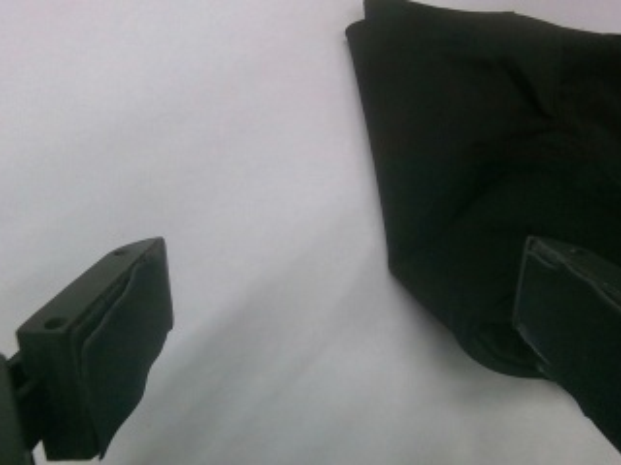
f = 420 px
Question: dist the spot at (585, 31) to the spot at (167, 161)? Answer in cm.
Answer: 25.1cm.

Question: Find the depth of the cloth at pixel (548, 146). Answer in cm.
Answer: 19.8cm.

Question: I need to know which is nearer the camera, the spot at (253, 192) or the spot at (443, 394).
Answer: The spot at (443, 394).

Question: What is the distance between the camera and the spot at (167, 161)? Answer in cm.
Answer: 16.3cm.

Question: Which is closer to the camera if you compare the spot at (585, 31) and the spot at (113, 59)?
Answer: The spot at (113, 59).

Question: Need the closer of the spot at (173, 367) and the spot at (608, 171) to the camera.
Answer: The spot at (173, 367).

